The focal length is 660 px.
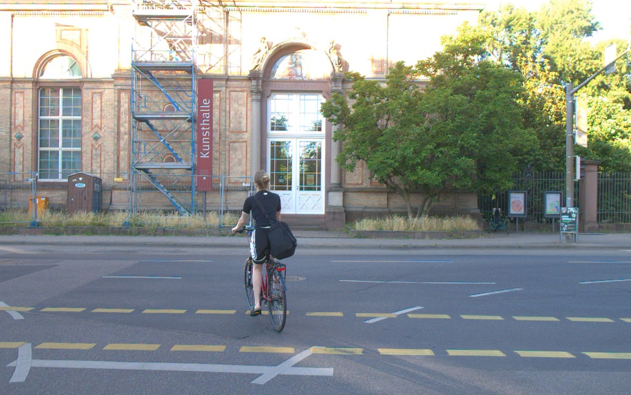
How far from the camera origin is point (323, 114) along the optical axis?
2999cm

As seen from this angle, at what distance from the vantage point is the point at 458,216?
26.5 meters

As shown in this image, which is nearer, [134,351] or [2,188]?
[134,351]

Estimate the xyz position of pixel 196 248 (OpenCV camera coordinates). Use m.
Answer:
(-3.90, 1.60, 21.58)

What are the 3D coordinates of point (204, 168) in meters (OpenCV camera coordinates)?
(-4.39, -1.09, 26.14)

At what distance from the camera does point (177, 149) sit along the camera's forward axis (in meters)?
29.5

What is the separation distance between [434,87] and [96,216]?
15.5 metres

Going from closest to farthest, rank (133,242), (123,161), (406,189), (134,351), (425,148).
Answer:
(134,351) < (133,242) < (425,148) < (406,189) < (123,161)

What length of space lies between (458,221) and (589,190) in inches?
314

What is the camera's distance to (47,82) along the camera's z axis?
99.8ft

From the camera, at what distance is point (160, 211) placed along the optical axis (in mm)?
29148

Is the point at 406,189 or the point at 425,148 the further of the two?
the point at 406,189

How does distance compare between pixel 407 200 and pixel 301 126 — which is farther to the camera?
pixel 301 126

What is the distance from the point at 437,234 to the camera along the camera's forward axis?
2545 cm

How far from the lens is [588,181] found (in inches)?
1197

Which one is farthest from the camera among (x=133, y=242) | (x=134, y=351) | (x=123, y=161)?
(x=123, y=161)

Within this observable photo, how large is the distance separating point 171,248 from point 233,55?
11.5 m

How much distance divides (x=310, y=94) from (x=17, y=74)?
13.5 metres

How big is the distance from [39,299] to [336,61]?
2122 cm

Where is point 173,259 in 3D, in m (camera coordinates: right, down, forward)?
(-3.58, 1.49, 16.72)

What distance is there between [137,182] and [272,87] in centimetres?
724

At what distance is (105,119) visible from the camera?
1190 inches

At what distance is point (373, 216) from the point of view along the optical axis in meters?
29.4
